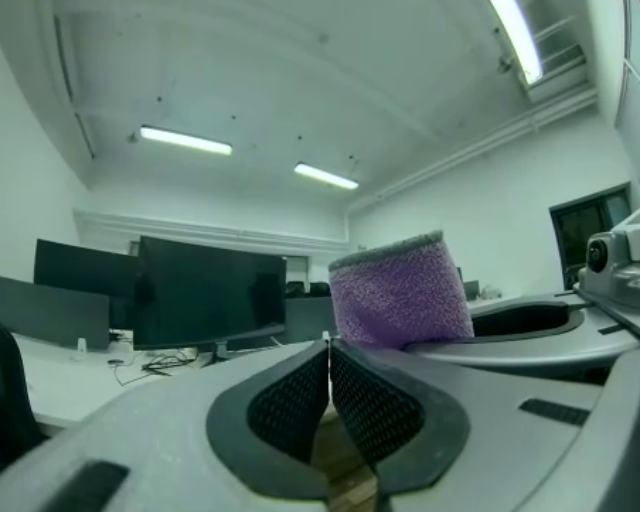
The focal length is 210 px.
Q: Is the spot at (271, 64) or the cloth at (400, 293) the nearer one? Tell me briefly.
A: Closer: the cloth at (400, 293)
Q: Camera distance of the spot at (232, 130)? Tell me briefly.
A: About 9.3 ft.
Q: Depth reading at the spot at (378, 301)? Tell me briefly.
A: Roughly 0.3 ft.
